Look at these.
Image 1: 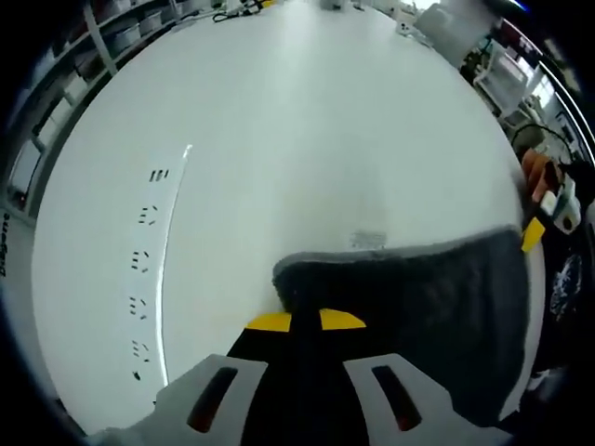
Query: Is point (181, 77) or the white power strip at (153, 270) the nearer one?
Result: the white power strip at (153, 270)
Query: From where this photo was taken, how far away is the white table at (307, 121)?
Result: 18 centimetres
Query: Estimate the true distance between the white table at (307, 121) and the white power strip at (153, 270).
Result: 20 centimetres
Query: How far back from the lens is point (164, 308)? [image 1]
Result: 12 centimetres
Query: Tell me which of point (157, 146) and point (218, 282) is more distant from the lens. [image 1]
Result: point (157, 146)
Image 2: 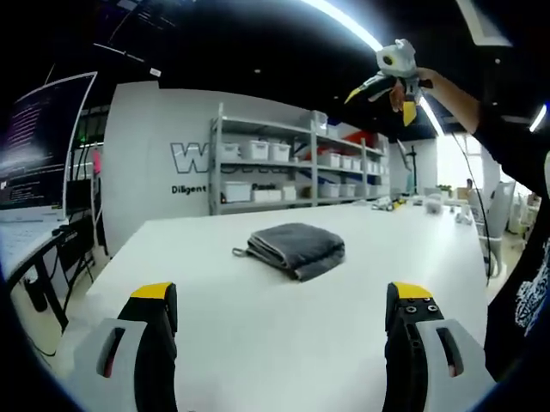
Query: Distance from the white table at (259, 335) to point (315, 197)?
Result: 277 centimetres
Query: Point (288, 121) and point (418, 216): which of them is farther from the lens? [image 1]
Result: point (288, 121)
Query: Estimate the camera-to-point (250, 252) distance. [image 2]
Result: 43 centimetres
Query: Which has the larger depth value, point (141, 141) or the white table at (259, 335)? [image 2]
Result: point (141, 141)
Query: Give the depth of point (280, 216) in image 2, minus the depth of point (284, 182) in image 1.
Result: 84 centimetres
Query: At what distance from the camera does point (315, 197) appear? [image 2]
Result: 286 centimetres
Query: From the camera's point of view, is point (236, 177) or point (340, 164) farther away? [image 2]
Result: point (340, 164)
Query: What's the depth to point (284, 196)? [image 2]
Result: 294 centimetres
